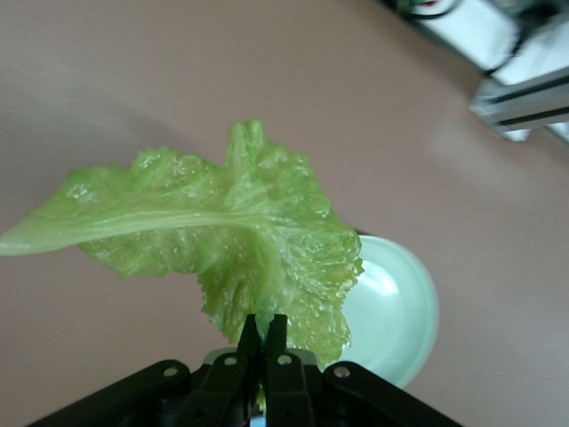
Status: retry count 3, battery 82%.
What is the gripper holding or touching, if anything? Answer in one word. Lettuce
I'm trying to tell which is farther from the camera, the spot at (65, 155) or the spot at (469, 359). Probably the spot at (469, 359).
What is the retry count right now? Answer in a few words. 3 retries
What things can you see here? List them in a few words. Lettuce leaf, pale green plate, black gripper, metal frame
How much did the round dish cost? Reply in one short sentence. I can't tell its price from a photo.
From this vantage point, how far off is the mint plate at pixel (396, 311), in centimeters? About 40.5 centimetres from the camera.
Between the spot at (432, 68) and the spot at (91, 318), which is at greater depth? The spot at (432, 68) is the farther one.
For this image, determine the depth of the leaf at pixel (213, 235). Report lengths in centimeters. 15.1 centimetres from the camera.
